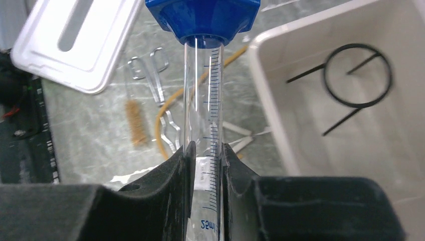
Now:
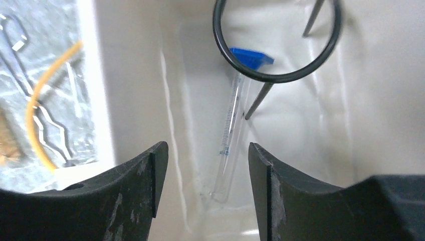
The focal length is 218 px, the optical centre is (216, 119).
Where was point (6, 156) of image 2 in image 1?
[138, 141]
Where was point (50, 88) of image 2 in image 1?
[175, 100]
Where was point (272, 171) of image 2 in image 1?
on the gripper
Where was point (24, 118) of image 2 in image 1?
[152, 117]
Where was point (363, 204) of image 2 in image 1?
on the gripper
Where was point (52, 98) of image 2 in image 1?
[176, 107]
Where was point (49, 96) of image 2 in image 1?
[173, 105]
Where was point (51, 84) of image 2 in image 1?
[177, 97]
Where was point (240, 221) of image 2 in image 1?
hidden
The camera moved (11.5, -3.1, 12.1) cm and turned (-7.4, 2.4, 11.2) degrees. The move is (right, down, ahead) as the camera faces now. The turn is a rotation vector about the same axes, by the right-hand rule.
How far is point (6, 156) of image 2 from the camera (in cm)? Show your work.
Same point in image 1: (138, 141)
Lens distortion: small
Corrected for the turn = (138, 141) rotated by (7.4, -2.4, -11.2) degrees = (131, 129)
Shift in x = 131 - 6 = 125 px
Pixels from centre = 131 - 216 = -85 px
Depth = (focal length * move right - pixels from centre * move ahead) / shift = (218 * 11.5 - (-85) * 12.1) / 125 = (2507 - (-1028.5)) / 125 = 3535.5 / 125 = 28.3 cm
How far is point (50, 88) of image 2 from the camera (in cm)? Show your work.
Same point in image 1: (175, 100)
Lens distortion: small
Corrected for the turn = (175, 100) rotated by (7.4, -2.4, -11.2) degrees = (159, 81)
Shift in x = 159 - 50 = 109 px
Pixels from centre = 159 - 216 = -57 px
Depth = (focal length * move right - pixels from centre * move ahead) / shift = (218 * 11.5 - (-57) * 12.1) / 109 = (2507 - (-689.7)) / 109 = 3196.7 / 109 = 29.3 cm
